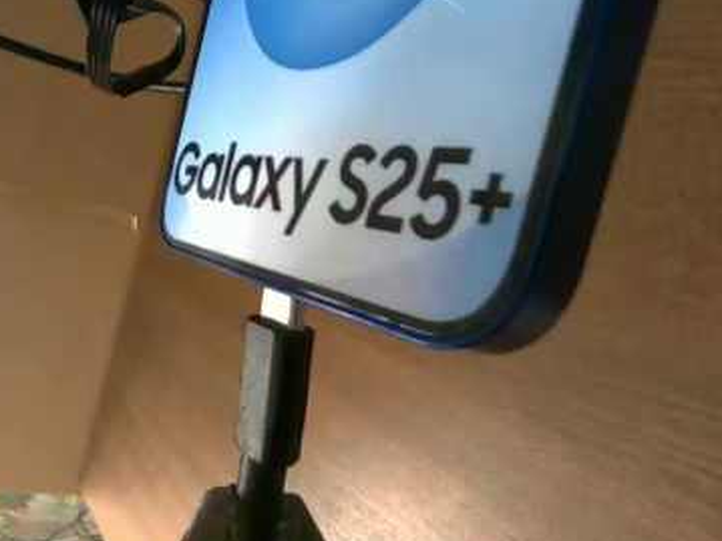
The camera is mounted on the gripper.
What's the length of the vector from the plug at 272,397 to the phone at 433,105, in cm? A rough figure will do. about 4cm
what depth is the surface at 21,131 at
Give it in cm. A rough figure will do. about 72cm
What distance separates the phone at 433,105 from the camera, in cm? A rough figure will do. about 7cm
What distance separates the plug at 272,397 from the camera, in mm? about 84mm
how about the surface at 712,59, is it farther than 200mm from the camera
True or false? true
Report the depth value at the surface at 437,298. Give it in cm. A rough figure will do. about 6cm
